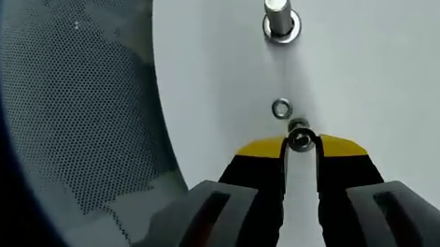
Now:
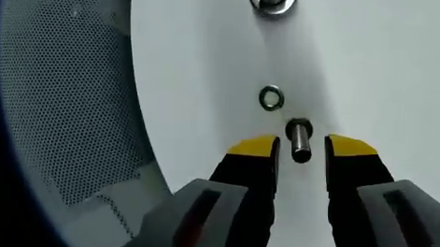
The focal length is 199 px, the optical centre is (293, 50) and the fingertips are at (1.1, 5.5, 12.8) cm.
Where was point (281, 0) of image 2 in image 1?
[288, 31]
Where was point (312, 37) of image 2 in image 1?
[313, 60]
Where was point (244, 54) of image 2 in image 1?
[258, 74]
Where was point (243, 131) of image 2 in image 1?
[255, 135]
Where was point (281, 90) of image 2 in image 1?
[290, 103]
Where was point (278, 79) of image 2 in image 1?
[287, 93]
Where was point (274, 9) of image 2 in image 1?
[282, 39]
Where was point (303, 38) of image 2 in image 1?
[307, 61]
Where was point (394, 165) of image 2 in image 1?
[387, 166]
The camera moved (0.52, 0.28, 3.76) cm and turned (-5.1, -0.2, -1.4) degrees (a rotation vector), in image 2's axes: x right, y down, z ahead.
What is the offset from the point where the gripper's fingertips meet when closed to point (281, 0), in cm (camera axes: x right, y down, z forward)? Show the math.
Same point in image 1: (288, 31)
Lens distortion: too large to triangulate
Depth ≈ 13.8 cm
Right of the camera = (x - centre x) * depth / focal length = (281 - 293) * 13.8 / 199 = -0.8 cm
Down from the camera = (y - centre y) * depth / focal length = (0 - 50) * 13.8 / 199 = -3.5 cm
Offset = (right, down, depth) - fingertips = (-0.8, -3.5, 13.8) - (1.1, 5.5, 12.8) = (-1.9, -9.0, 1.0) cm
If I closed now, would that point be between the fingertips? no
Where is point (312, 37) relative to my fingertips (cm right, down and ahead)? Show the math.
Same point in image 1: (313, 60)
Lens distortion: small
Corrected for the turn = (313, 60) rotated by (5.1, 0.2, 1.4) degrees = (314, 43)
Disparity in y = 43 - 37 = 6 px, too small to triangulate
Depth ≈ 15.1 cm
Right of the camera = (x - centre x) * depth / focal length = (312 - 293) * 15.1 / 199 = 1.4 cm
Down from the camera = (y - centre y) * depth / focal length = (37 - 50) * 15.1 / 199 = -1.0 cm
Offset = (right, down, depth) - fingertips = (1.4, -1.0, 15.1) - (1.1, 5.5, 12.8) = (0.3, -6.5, 2.3) cm
If I closed now, would that point be between the fingertips? no
